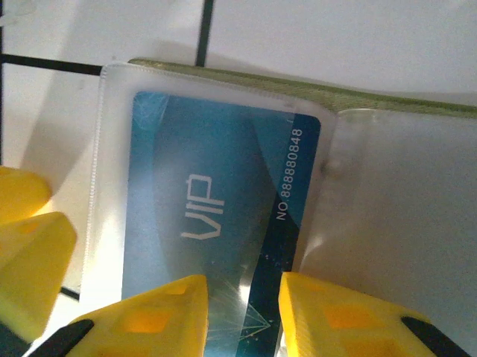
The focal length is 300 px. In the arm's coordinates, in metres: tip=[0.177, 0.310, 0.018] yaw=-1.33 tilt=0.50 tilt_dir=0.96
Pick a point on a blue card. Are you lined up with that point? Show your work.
Blue card: pixel (209, 216)
Where the gripper would land: (245, 289)
Gap right in the picture ≈ -0.010 m
Gap up in the picture ≈ 0.024 m
Picture right, in the arm's axes = (cos(yaw), sin(yaw)) = (cos(-1.33), sin(-1.33)) = (0.238, -0.971)
Picture up, in the arm's axes = (-sin(yaw), cos(yaw)) = (0.971, 0.238)
Move = gap right × picture right + gap up × picture up = -0.010 × (0.238, -0.971) + 0.024 × (0.971, 0.238) = (0.021, 0.015) m
Target = tip + move = (0.177, 0.310) + (0.021, 0.015) = (0.198, 0.325) m
Length of the move = √(0.021² + 0.015²) = 0.026 m
Lined up (within 0.02 m)? 0.026 ≥ 0.02, so no
